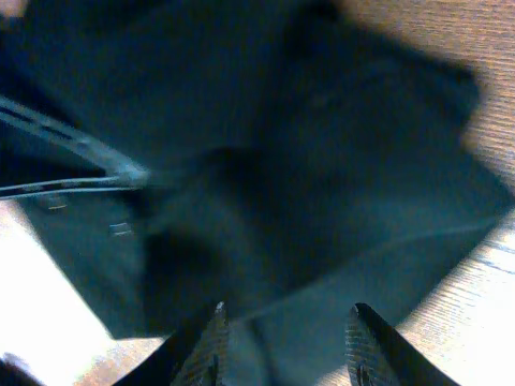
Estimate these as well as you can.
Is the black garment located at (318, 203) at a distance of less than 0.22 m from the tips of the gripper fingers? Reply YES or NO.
YES

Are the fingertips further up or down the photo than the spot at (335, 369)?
up

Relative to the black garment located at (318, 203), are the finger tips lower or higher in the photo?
lower

